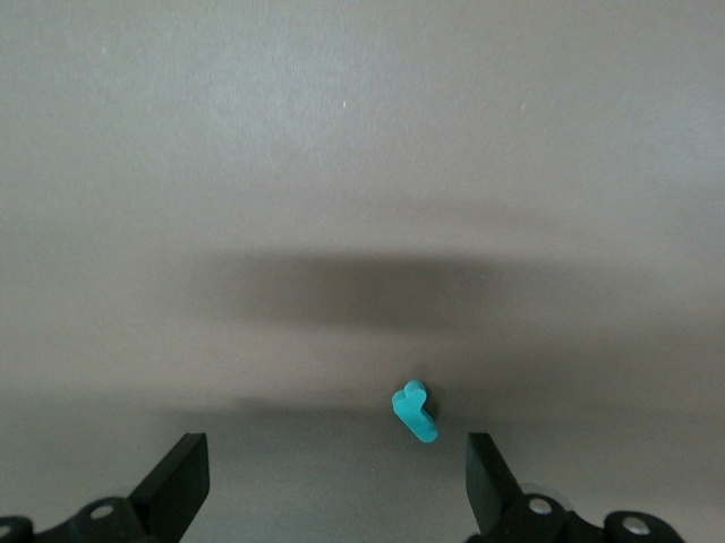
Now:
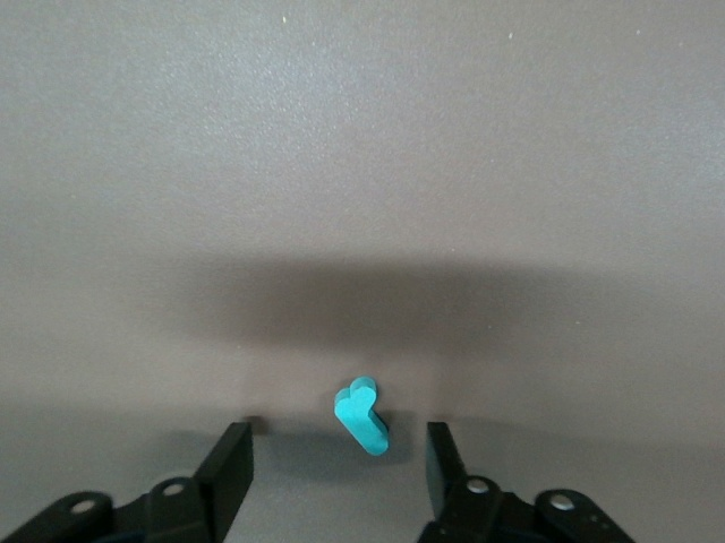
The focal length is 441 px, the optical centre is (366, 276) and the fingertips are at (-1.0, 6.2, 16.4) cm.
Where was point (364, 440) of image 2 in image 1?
[417, 431]
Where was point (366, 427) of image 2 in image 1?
[419, 421]
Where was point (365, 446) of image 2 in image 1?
[418, 435]
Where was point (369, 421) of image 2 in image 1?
[421, 416]
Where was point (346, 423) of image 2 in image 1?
[401, 417]
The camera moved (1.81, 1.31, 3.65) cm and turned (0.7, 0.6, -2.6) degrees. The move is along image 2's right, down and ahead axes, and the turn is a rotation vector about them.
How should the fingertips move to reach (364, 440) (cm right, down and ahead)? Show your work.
In image 1: (417, 431)
Lens distortion: small
Corrected for the turn = (417, 431) rotated by (-0.7, -0.6, 2.6) degrees = (405, 439)
Disparity in x = 405 − 364 = 41 px
Pixels from centre = 405 − 366 = 39 px
Depth = (focal length × move right − pixels from centre × move ahead) ÷ disparity = (441 × 1.81 − 39 × 3.65) ÷ 41 = (798.21 − 142.35) ÷ 41 = 655.86 ÷ 41 = 16.0 cm
Right of the camera = (x − centre x) × depth ÷ focal length = (364 − 366) × 16.0 ÷ 441 = -0.1 cm
Down from the camera = (y − centre y) × depth ÷ focal length = (440 − 276) × 16.0 ÷ 441 = 6.0 cm
Offset = (right, down, depth) − fingertips = (-0.1, 6.0, 16.0) − (-1.0, 6.2, 16.4) = (0.9, -0.2, -0.4) cm
Between the fingers? yes
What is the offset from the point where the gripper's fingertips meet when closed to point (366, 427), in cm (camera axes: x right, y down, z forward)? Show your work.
In image 1: (419, 421)
Lens distortion: small
Corrected for the turn = (419, 421) rotated by (-0.7, -0.6, 2.6) degrees = (408, 429)
Disparity in x = 408 − 366 = 42 px
Pixels from centre = 408 − 366 = 42 px
Depth = (focal length × move right − pixels from centre × move ahead) ÷ disparity = (441 × 1.81 − 42 × 3.65) ÷ 42 = (798.21 − 153.3) ÷ 42 = 644.91 ÷ 42 = 15.4 cm
Right of the camera = (x − centre x) × depth ÷ focal length = (366 − 366) × 15.4 ÷ 441 = 0.0 cm
Down from the camera = (y − centre y) × depth ÷ focal length = (427 − 276) × 15.4 ÷ 441 = 5.3 cm
Offset = (right, down, depth) − fingertips = (0.0, 5.3, 15.4) − (-1.0, 6.2, 16.4) = (1.0, -0.9, -1.0) cm
Between the fingers? yes
